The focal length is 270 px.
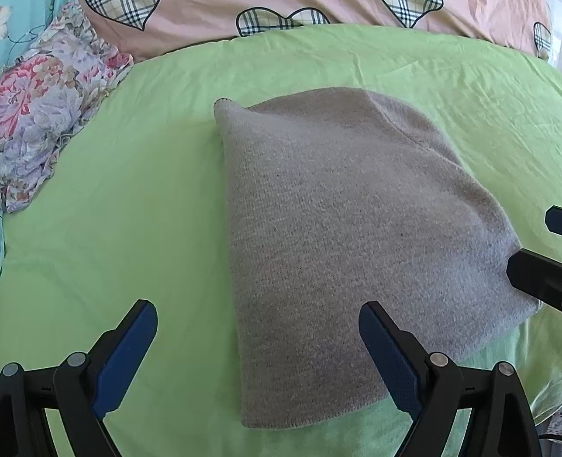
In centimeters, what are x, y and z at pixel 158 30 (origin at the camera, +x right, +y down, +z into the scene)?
(-25.3, -43.0, 42.2)

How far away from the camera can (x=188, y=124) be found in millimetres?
338

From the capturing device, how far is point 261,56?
0.419 m

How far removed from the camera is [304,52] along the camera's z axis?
0.418m

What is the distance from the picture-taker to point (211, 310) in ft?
0.622

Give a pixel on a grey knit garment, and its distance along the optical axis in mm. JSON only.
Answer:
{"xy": [346, 232], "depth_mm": 160}

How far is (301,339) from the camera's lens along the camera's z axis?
136 millimetres

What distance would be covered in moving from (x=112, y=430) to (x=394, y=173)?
297 millimetres

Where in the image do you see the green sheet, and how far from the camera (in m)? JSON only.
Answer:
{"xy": [123, 205], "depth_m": 0.267}

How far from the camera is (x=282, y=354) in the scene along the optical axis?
0.449 feet

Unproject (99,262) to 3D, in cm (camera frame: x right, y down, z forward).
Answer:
(-18.0, 3.5, 22.5)

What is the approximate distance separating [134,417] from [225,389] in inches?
3.12

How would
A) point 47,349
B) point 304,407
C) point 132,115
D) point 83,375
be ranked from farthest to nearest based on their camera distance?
point 132,115
point 47,349
point 304,407
point 83,375

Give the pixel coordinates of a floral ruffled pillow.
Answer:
(32,122)

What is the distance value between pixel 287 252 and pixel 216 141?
0.682 feet

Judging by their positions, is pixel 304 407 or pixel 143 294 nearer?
pixel 304 407

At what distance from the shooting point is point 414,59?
41.0 cm

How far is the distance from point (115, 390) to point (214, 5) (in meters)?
0.617

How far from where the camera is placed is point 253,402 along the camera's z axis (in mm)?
134

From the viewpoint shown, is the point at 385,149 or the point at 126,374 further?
the point at 385,149
